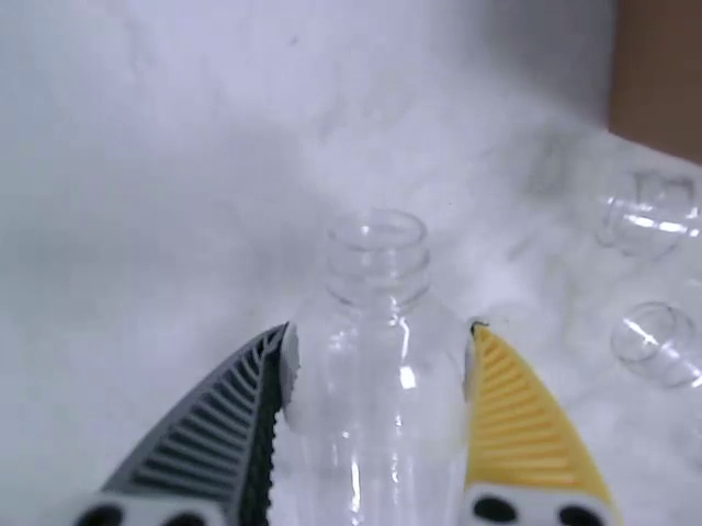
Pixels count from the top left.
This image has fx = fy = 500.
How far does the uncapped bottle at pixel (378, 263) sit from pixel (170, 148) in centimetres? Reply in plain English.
Around 6.2 cm, point to point.
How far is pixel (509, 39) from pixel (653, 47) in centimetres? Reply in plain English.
I get 3.0 cm.
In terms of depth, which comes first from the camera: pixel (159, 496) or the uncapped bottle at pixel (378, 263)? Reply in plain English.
Pixel (159, 496) sits closer.
